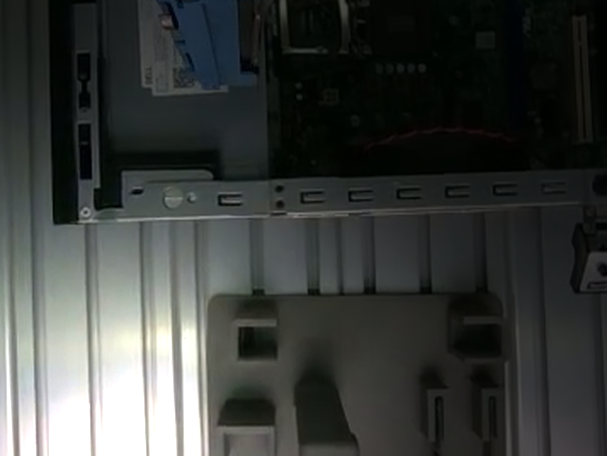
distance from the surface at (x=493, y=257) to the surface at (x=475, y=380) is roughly 8.5cm
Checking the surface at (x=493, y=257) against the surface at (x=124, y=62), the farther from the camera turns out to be the surface at (x=493, y=257).
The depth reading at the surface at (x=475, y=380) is 47.2cm.
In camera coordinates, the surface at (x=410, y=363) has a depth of 47.7cm.
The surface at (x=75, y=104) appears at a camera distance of 30.6cm.
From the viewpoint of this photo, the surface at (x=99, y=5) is 31.1cm away.
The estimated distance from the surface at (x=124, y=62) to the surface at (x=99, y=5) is 2.9cm.
